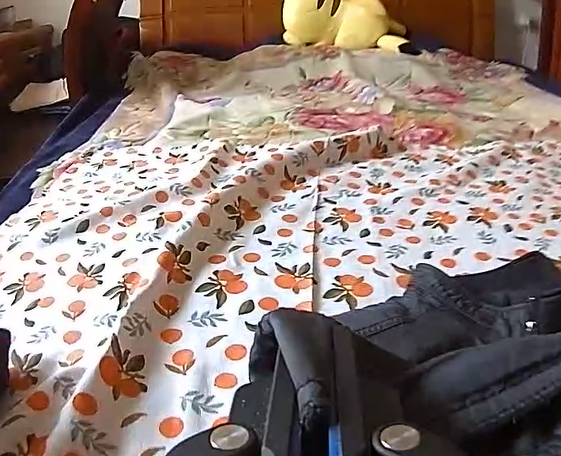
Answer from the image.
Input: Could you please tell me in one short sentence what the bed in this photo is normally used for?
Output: A bed is normally used for sleeping or resting on.
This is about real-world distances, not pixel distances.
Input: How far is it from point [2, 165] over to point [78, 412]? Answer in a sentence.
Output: Point [2, 165] and point [78, 412] sit about 1.012 meters from each other.
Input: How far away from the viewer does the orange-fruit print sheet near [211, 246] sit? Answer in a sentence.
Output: The distance between the lens and the orange-fruit print sheet near [211, 246] is 0.574 meters.
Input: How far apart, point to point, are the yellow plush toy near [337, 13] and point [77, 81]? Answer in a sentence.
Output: The actual distance between the yellow plush toy near [337, 13] and point [77, 81] is close to 0.913 meters.
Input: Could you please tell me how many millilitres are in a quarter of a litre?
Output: 250 millilitres
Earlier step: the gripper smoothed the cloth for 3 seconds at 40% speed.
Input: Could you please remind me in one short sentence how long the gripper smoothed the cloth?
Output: The gripper smoothed the cloth for 3 seconds.
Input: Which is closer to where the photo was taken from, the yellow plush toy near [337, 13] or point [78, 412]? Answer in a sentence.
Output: Of the yellow plush toy near [337, 13] and point [78, 412], nearest the camera position is point [78, 412].
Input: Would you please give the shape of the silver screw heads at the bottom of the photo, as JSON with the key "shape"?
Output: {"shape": "round"}
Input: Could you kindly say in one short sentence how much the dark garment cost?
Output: I'm sorry, but I can't tell the garment's price from a photo.
